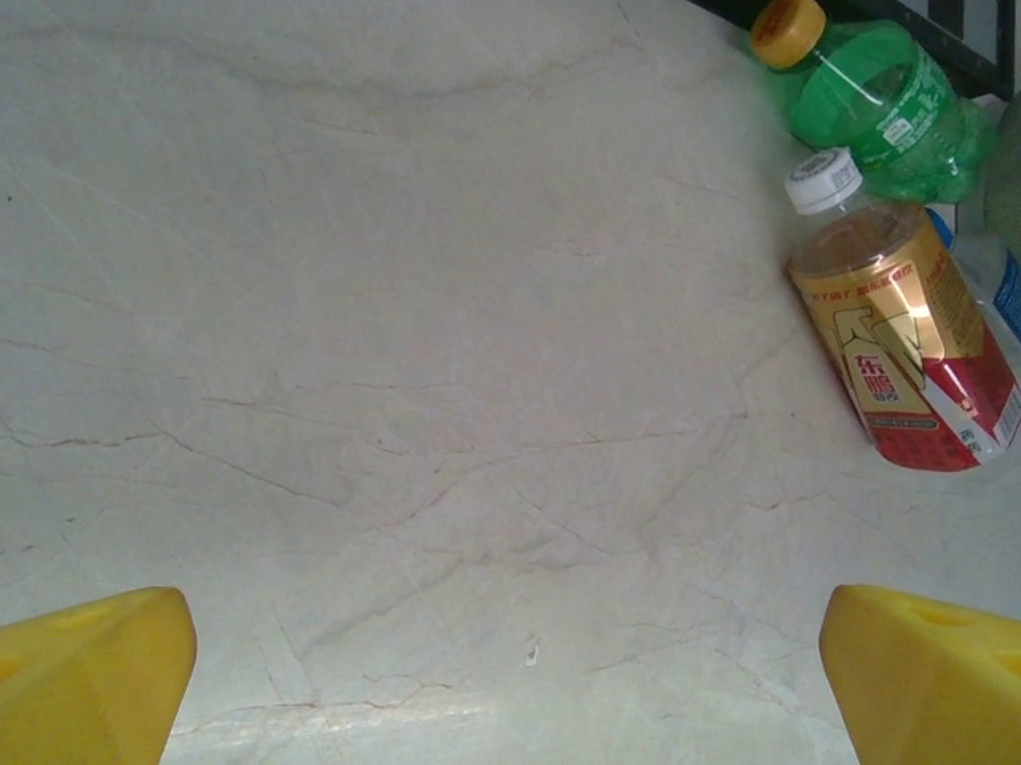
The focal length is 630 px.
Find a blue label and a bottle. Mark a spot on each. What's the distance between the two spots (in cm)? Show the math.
Blue label: pixel (1009, 295), depth ≈ 35.4 cm
Bottle: pixel (913, 349), depth ≈ 30.1 cm
Gap across the image ≈ 9.7 cm
Depth gap = 35.4 - 30.1 = 5.3 cm
Distance = √(gap across the image² + depth gap²) = √(9.7² + 5.3²) = 11.1 cm
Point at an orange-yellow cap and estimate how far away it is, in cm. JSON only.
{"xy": [788, 27], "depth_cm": 27.8}
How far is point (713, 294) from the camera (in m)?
0.308
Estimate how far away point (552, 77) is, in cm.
26.0
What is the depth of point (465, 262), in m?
0.239
